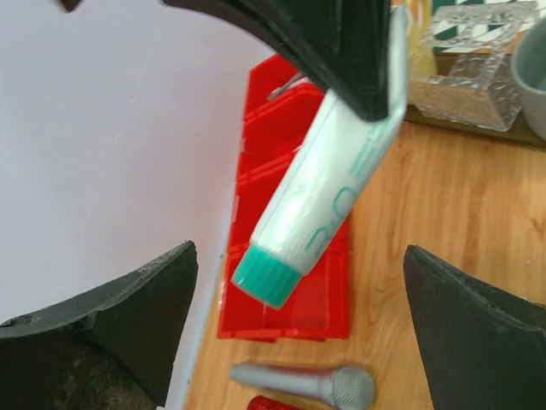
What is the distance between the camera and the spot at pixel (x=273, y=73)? 69.0 centimeters.
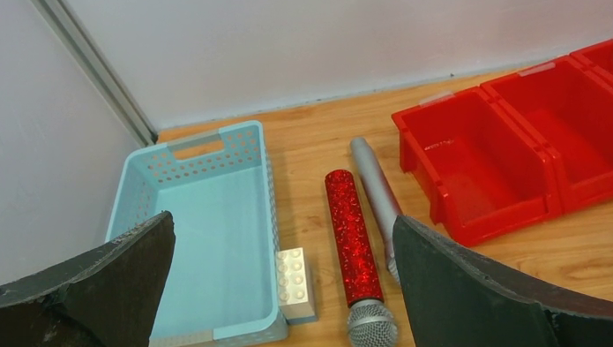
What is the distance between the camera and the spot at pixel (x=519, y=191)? 46.6 centimeters.
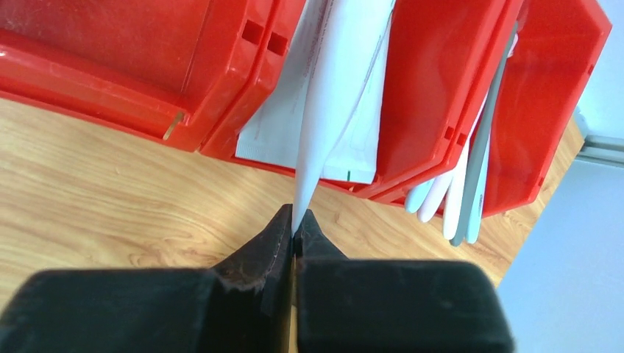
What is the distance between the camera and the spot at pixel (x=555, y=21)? 22.8 centimeters.
